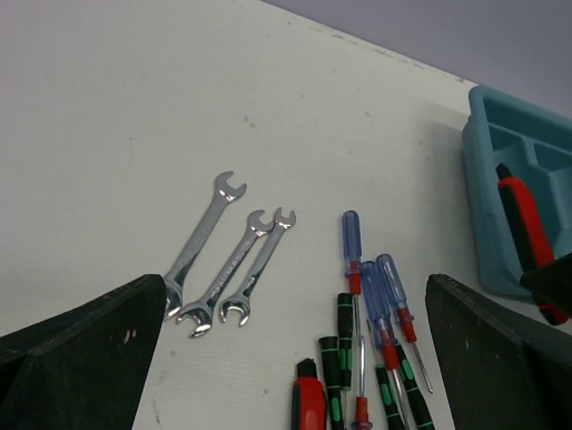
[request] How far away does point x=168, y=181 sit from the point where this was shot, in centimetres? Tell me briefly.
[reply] The depth of point x=168, y=181 is 46.9 cm.
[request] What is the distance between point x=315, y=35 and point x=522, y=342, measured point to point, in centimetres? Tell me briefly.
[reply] Measured in 3D, the distance from point x=315, y=35 to point x=522, y=342 is 65.5 cm.
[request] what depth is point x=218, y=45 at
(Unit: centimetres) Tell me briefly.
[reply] The z-distance from the camera to point x=218, y=45 is 58.8 cm.
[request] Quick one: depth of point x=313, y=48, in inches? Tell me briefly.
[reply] The camera is separated from point x=313, y=48 by 25.5 in.
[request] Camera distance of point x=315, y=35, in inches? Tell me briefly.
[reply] Point x=315, y=35 has a depth from the camera of 26.2 in.
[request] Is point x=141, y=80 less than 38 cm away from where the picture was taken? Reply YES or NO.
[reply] NO
